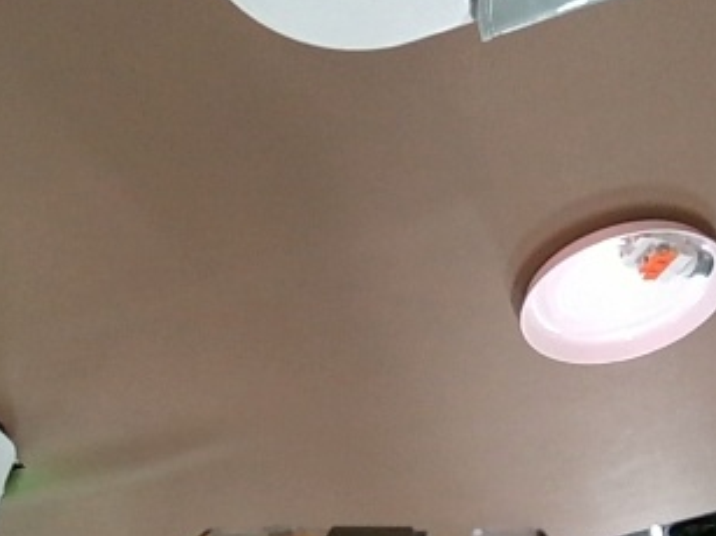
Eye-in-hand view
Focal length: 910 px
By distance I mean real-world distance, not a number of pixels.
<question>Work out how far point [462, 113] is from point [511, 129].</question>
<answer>The real-world distance between point [462, 113] and point [511, 129] is approximately 0.038 meters.</answer>
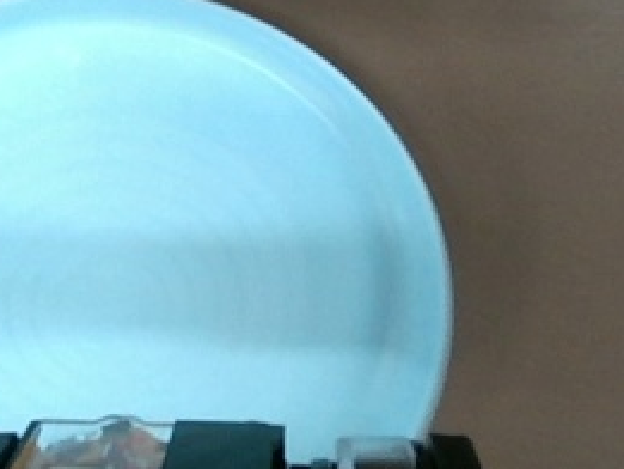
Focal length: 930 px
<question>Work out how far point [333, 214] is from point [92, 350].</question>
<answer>The real-world distance between point [333, 214] and point [92, 350] is approximately 0.077 meters.</answer>
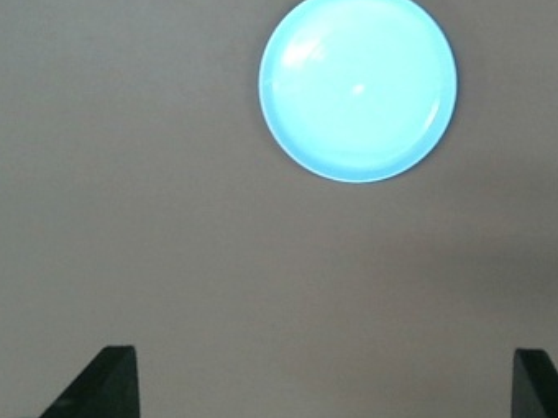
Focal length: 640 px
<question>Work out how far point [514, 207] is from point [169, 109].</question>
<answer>The real-world distance between point [514, 207] and point [169, 109] is approximately 0.353 meters.</answer>
